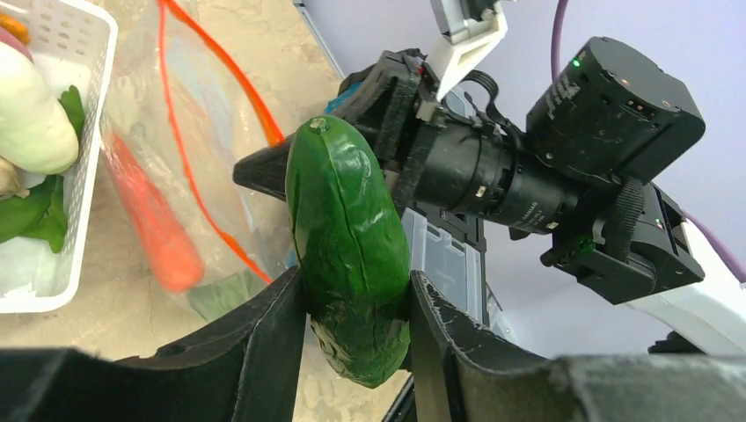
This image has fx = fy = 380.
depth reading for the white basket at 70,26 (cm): 38.0
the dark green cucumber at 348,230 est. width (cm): 3.4
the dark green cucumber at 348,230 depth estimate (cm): 10.8
